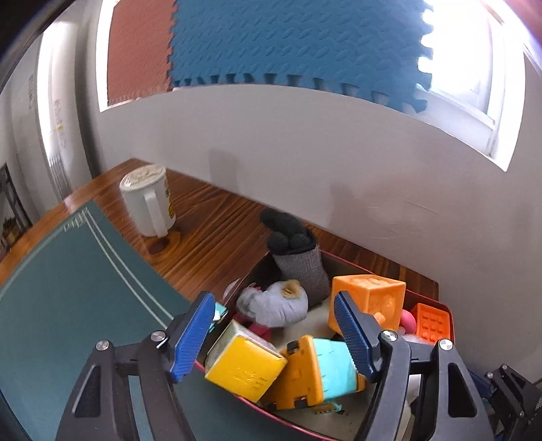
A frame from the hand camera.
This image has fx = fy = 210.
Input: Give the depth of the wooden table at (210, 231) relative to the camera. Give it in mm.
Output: 344 mm
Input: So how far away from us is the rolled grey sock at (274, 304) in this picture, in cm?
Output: 18.2 cm
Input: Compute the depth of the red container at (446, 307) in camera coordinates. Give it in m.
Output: 0.178 m
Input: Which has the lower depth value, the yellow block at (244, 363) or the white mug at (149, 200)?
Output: the yellow block
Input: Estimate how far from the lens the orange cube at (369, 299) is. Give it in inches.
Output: 6.1 in
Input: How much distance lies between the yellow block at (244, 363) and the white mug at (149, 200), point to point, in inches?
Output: 10.2 in
